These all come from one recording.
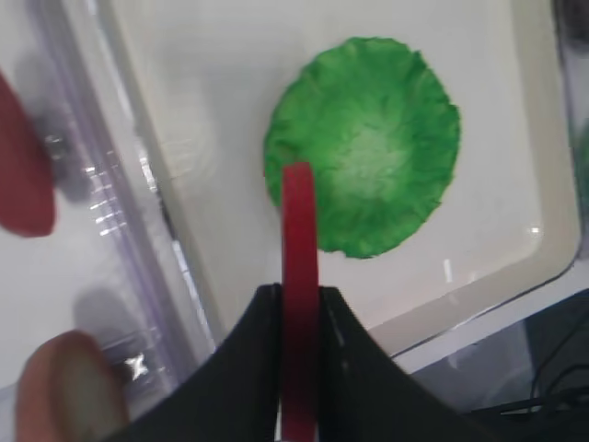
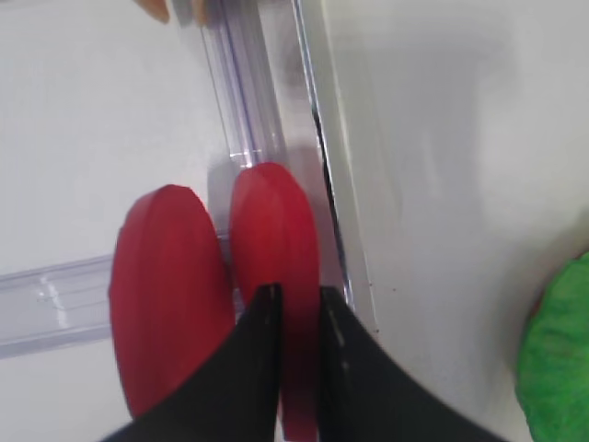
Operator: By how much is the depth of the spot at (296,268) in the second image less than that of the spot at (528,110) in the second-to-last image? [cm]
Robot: 20.4 centimetres
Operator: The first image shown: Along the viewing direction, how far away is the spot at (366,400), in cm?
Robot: 6.8 centimetres
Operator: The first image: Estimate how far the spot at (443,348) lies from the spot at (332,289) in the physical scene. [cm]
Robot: 21.7 centimetres
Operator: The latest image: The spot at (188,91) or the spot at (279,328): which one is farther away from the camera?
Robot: the spot at (188,91)
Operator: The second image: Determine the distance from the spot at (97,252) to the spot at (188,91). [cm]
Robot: 7.6 centimetres
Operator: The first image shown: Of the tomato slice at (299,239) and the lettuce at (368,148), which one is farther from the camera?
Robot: the lettuce
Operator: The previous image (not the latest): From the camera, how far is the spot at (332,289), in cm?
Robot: 11.4 centimetres
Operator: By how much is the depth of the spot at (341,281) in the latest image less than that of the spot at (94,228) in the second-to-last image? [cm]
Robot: 6.4 centimetres
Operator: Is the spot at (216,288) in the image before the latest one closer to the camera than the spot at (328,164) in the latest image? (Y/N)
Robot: N
